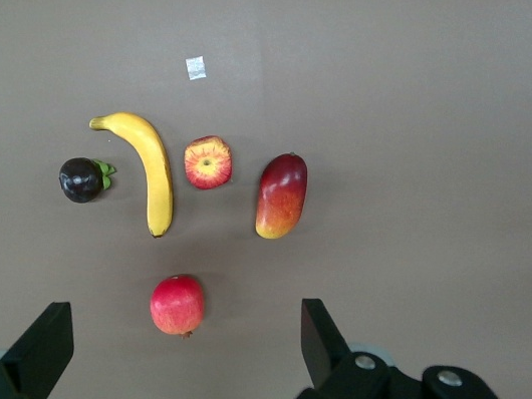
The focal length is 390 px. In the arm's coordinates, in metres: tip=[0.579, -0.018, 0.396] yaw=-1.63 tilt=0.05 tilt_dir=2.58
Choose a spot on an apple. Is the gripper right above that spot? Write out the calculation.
Apple: at (207, 153)
Spot straight below the gripper: (212, 175)
Gap right in the picture: about -0.007 m
Gap up in the picture: about 0.028 m
Picture right, in the arm's axes = (cos(yaw), sin(yaw)) = (cos(-1.63), sin(-1.63)) = (-0.059, -0.998)
Picture up, in the arm's axes = (-sin(yaw), cos(yaw)) = (0.998, -0.059)
Move = gap right * picture right + gap up * picture up = -0.007 * (-0.059, -0.998) + 0.028 * (0.998, -0.059) = (0.028, 0.005) m
New position = tip + move = (0.579, -0.018) + (0.028, 0.005) = (0.607, -0.013) m
Distance to move = sqrt(0.028^2 + 0.005^2) = 0.028 m
Lined up (within 0.02 m)? 0.028 >= 0.02, so no
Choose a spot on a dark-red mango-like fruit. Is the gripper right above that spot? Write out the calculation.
Dark-red mango-like fruit: at (283, 180)
Spot straight below the gripper: (212, 175)
Gap right in the picture: about 0.092 m
Gap up in the picture: about -0.011 m
Picture right, in the arm's axes = (cos(yaw), sin(yaw)) = (cos(-1.63), sin(-1.63)) = (-0.059, -0.998)
Picture up, in the arm's axes = (-sin(yaw), cos(yaw)) = (0.998, -0.059)
Move = gap right * picture right + gap up * picture up = 0.092 * (-0.059, -0.998) + (-0.011) * (0.998, -0.059) = (-0.016, -0.091) m
New position = tip + move = (0.579, -0.018) + (-0.016, -0.091) = (0.563, -0.109) m
Distance to move = sqrt((-0.016)^2 + (-0.091)^2) = 0.092 m
Lined up (within 0.02 m)? 0.092 >= 0.02, so no
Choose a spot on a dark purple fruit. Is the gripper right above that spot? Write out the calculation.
Dark purple fruit: at (84, 177)
Spot straight below the gripper: (212, 175)
Gap right in the picture: about -0.171 m
Gap up in the picture: about -0.002 m
Picture right, in the arm's axes = (cos(yaw), sin(yaw)) = (cos(-1.63), sin(-1.63)) = (-0.059, -0.998)
Picture up, in the arm's axes = (-sin(yaw), cos(yaw)) = (0.998, -0.059)
Move = gap right * picture right + gap up * picture up = -0.171 * (-0.059, -0.998) + (-0.002) * (0.998, -0.059) = (0.008, 0.171) m
New position = tip + move = (0.579, -0.018) + (0.008, 0.171) = (0.587, 0.153) m
Distance to move = sqrt(0.008^2 + 0.171^2) = 0.171 m
Lined up (within 0.02 m)? 0.171 >= 0.02, so no
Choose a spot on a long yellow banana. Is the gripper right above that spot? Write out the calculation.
Long yellow banana: at (126, 125)
Spot straight below the gripper: (212, 175)
Gap right in the picture: about -0.116 m
Gap up in the picture: about 0.065 m
Picture right, in the arm's axes = (cos(yaw), sin(yaw)) = (cos(-1.63), sin(-1.63)) = (-0.059, -0.998)
Picture up, in the arm's axes = (-sin(yaw), cos(yaw)) = (0.998, -0.059)
Move = gap right * picture right + gap up * picture up = -0.116 * (-0.059, -0.998) + 0.065 * (0.998, -0.059) = (0.072, 0.112) m
New position = tip + move = (0.579, -0.018) + (0.072, 0.112) = (0.651, 0.094) m
Distance to move = sqrt(0.072^2 + 0.112^2) = 0.133 m
Lined up (within 0.02 m)? 0.133 >= 0.02, so no
